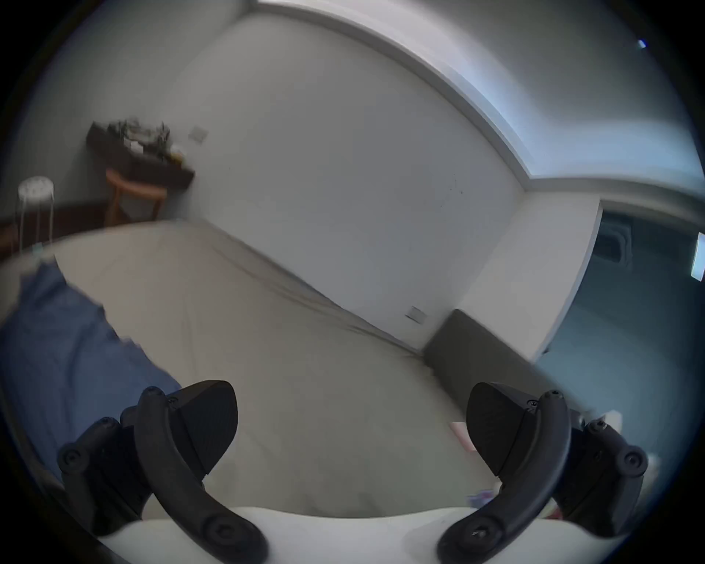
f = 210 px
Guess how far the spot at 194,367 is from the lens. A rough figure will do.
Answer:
Around 0.4 metres.
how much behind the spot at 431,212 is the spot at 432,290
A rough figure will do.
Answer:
About 0.2 metres.
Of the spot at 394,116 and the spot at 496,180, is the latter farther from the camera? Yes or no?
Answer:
Yes
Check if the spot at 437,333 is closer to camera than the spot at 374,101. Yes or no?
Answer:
No
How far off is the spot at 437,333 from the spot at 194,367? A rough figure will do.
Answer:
Close to 1.6 metres.
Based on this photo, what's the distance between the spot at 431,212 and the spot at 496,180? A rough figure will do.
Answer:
That's roughly 0.7 metres.
